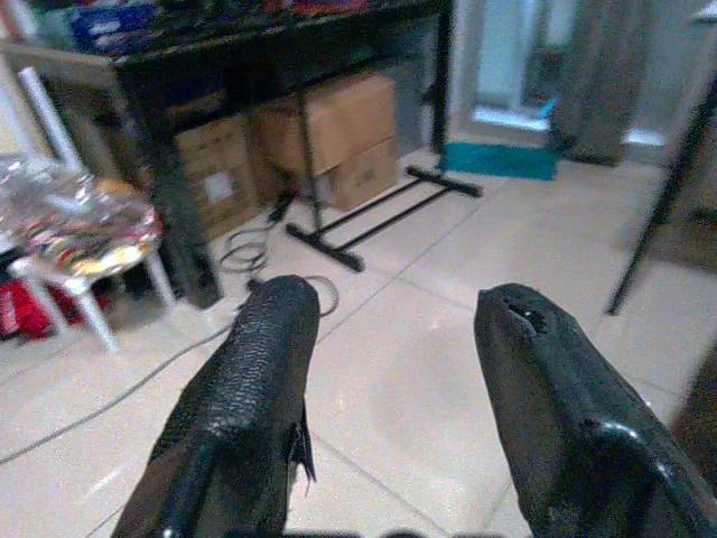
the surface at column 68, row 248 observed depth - 99.8 cm
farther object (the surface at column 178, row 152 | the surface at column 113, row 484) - the surface at column 178, row 152
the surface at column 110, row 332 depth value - 121.1 cm
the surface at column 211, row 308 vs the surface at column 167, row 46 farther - the surface at column 211, row 308
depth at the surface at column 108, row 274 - 103.2 cm
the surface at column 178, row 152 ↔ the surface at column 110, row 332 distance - 51.8 cm
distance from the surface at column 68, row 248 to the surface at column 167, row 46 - 49.0 cm
